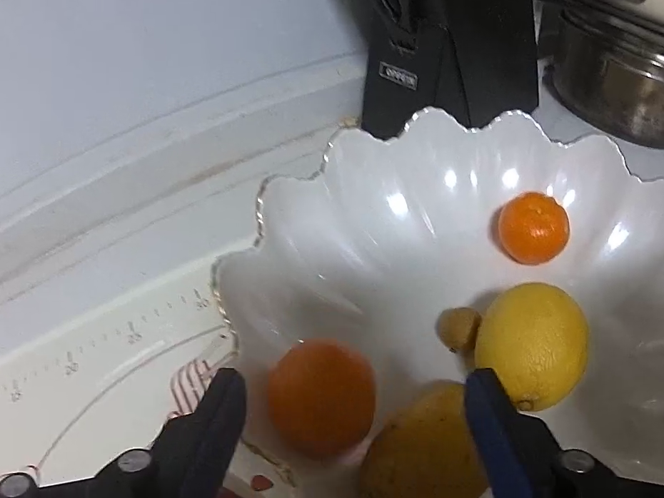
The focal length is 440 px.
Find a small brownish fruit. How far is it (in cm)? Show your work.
Location: (458, 329)
Opposite edges: (451, 351), (462, 307)
Span in pixels = sqrt((462 - 451)^2 + (351 - 307)^2) = 45 px
Real span: about 2.3 cm
Distance = focal length * real span / span in pixels = 440 * 2.3 / 45 = 22.5 cm
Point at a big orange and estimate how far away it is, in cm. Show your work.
Location: (321, 397)
Opposite edges: (267, 402), (376, 398)
Span in pixels = sqrt((376 - 267)^2 + (402 - 398)^2) = 109 px
Real span: about 4.0 cm
Distance = focal length * real span / span in pixels = 440 * 4.0 / 109 = 16.1 cm
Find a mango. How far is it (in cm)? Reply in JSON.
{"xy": [421, 457], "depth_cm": 14.9}
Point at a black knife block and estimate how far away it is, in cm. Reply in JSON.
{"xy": [453, 15], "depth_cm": 26.8}
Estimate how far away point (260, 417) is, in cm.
15.3
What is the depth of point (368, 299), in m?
0.253
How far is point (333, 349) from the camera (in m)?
0.160
